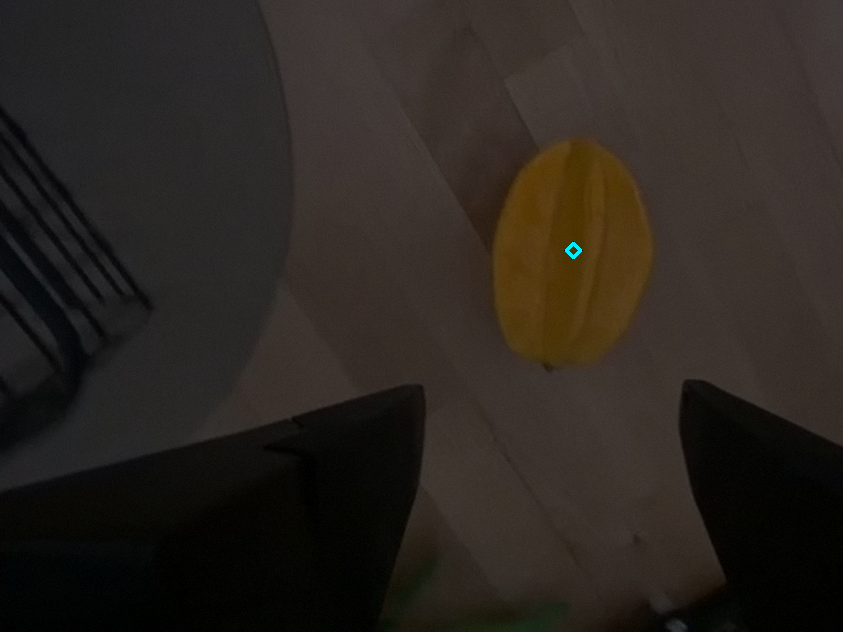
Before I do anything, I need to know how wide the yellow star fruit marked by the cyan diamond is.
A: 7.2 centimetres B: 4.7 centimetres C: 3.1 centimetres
A
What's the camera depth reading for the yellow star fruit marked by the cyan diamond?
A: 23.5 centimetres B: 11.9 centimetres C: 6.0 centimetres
A
